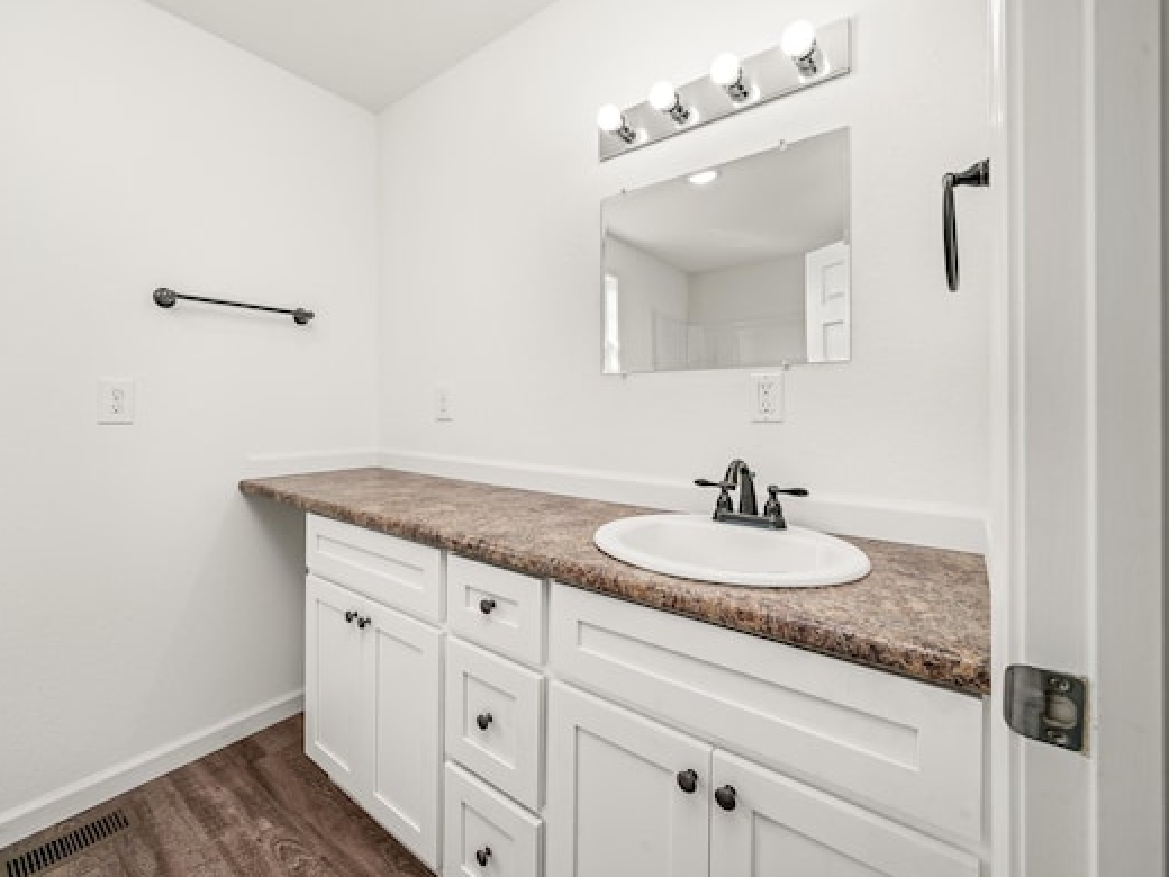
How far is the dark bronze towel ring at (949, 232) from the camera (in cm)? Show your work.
Opposite edges: (957, 171), (957, 290)
True size ≈ 19.1 cm
Apparent size = 290 − 171 = 119 px
Focal length ≈ 570 px
Depth = focal length × true size / apparent size = 570 × 19.1 / 119 = 91.5 cm
